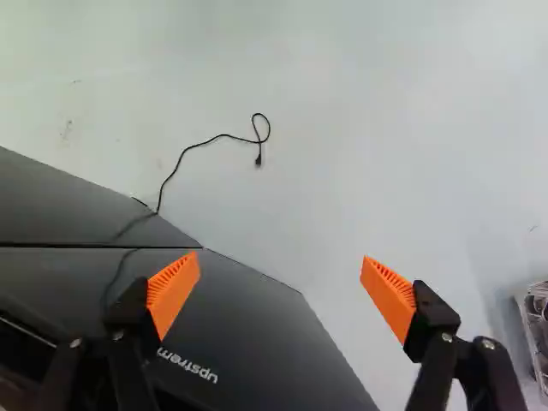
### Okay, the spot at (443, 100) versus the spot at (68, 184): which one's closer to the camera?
The spot at (68, 184).

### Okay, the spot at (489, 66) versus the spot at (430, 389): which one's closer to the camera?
The spot at (430, 389).

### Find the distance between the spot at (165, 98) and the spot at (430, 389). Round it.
About 137cm.

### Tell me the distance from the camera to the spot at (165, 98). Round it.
About 106cm.

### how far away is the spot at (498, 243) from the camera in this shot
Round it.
About 100cm.

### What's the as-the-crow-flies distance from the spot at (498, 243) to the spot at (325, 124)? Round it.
About 105cm.

